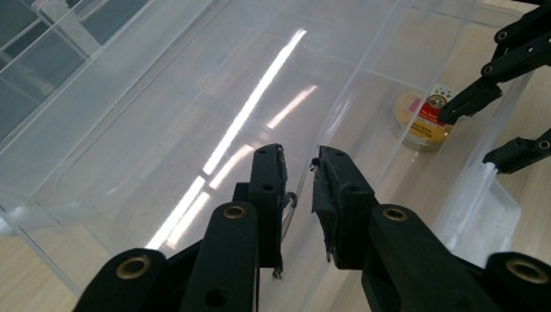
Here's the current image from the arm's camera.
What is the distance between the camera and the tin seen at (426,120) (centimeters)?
Close to 28.2 cm.

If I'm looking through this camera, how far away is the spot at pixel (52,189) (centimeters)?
Looks like 29.2 cm.

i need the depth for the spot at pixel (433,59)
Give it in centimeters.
32.2 cm from the camera.

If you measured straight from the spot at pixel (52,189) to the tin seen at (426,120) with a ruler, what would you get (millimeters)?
Just about 391 mm.

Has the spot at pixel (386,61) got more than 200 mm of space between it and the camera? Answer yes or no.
Yes

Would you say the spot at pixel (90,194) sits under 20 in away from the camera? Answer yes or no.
Yes

